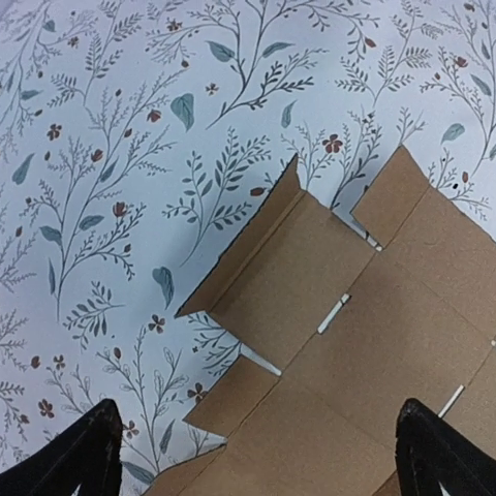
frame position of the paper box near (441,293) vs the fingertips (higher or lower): higher
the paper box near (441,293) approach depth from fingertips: 0.113 meters
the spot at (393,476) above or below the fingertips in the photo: below
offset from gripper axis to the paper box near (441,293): right 0.119 meters; down 0.031 meters
